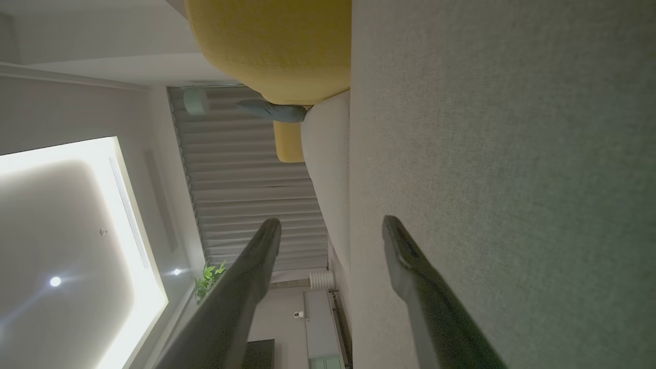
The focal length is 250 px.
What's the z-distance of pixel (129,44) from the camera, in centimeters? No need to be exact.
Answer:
about 154 centimeters
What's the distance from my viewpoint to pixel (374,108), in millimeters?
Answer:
about 262 millimeters
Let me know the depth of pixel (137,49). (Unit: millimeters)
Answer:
about 1559 millimeters
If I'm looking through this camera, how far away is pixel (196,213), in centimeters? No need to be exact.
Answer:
about 400 centimeters
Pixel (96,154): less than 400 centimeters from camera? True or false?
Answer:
true
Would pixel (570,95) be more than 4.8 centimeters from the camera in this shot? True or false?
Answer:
true
